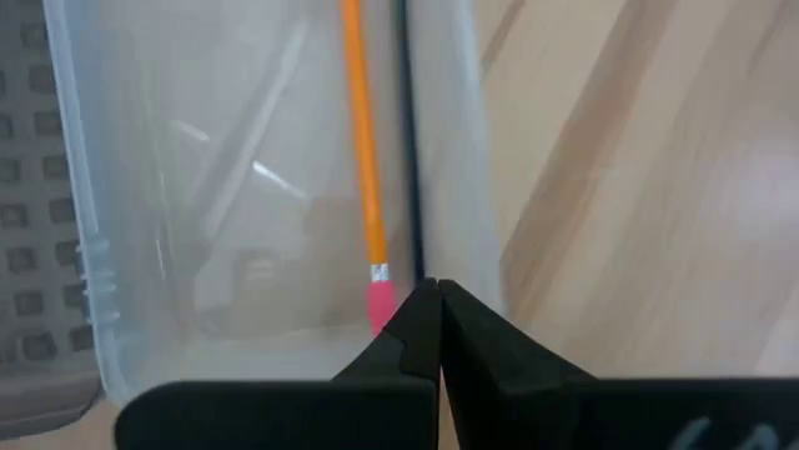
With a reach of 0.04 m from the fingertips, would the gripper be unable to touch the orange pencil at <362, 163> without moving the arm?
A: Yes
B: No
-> A: Yes
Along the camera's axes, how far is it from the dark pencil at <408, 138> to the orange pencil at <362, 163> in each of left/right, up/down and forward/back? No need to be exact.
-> 0.02 m left, 0.01 m down, 0.01 m back
